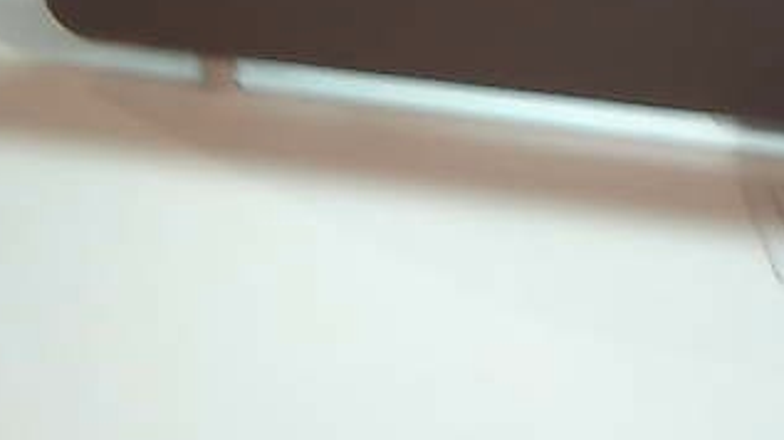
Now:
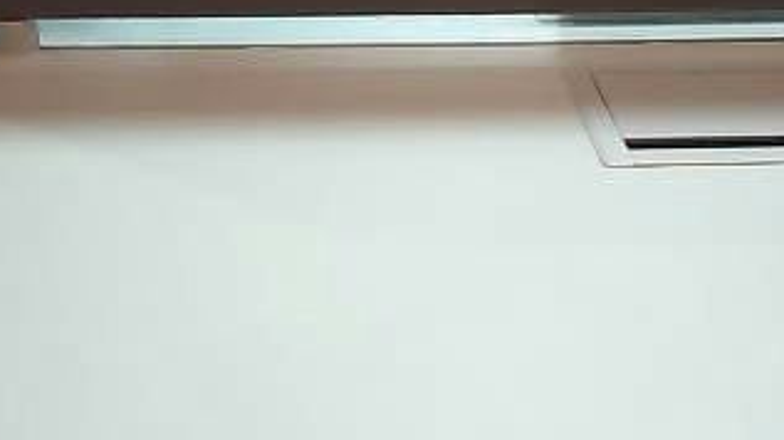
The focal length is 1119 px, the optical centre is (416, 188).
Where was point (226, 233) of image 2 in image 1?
[403, 294]
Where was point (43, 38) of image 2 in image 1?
[243, 78]
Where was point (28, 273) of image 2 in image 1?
[218, 303]
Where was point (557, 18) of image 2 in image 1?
[737, 126]
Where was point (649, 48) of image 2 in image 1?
out of view
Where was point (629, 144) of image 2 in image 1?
out of view
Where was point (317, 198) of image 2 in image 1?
[492, 273]
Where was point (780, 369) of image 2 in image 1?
out of view
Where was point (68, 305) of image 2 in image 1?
[253, 340]
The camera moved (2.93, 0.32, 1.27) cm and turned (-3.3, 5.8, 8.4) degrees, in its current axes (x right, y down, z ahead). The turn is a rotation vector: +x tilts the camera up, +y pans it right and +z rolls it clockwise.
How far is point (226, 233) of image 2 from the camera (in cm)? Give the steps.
Match in image 1: (403, 294)
Lens distortion: small
Without the rotation = (403, 294) rotated by (3.3, -5.8, -8.4) degrees = (301, 239)
Parallax in x = 301 - 226 = 75 px
Pixels from centre = 301 - 416 = -115 px
Depth = (focal length * move right - pixels from centre * move ahead) / parallax = (1119 * 2.93 - (-115) * 1.27) / 75 = (3278.67 - (-146.05)) / 75 = 3424.72 / 75 = 45.7 cm
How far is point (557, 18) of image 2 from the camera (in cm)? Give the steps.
Match in image 1: (737, 126)
Lens distortion: small
Without the rotation = (737, 126) rotated by (3.3, -5.8, -8.4) degrees = (603, 26)
Parallax in x = 603 - 557 = 46 px
Pixels from centre = 603 - 416 = 187 px
Depth = (focal length * move right - pixels from centre * move ahead) / parallax = (1119 * 2.93 - 187 * 1.27) / 46 = (3278.67 - 237.49) / 46 = 3041.18 / 46 = 66.1 cm
